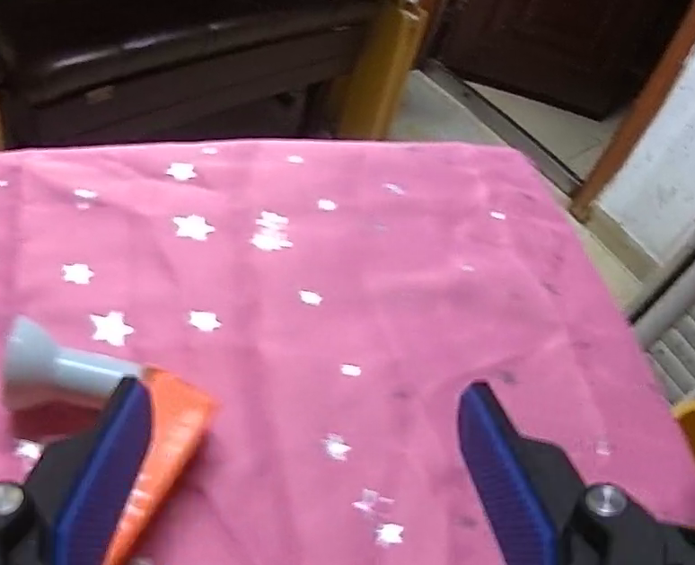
Which is closer to the camera if you compare point 60,502 and the pink star-print tablecloth at 386,267? Point 60,502
How much farther away does point 260,272 sit than point 247,385 in cm? Round it. Say it as you would aloud. Three centimetres
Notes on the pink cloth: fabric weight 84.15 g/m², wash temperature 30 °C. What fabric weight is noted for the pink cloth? The pink cloth's fabric weight is noted as 84.15 g/m².
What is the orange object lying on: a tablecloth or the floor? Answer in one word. Tablecloth
how far is it the pink star-print tablecloth at 386,267 to the spot at 171,464
Report lengths in cm. Round it. Say it as you would aloud. Fourteen centimetres
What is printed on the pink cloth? It has white stars scattered across it.
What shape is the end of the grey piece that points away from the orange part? It flares outward, like a funnel or a trumpet's bell.
Camera distance of the spot at 171,464 in cm? Round it. Say it as you would aloud. Sixteen centimetres
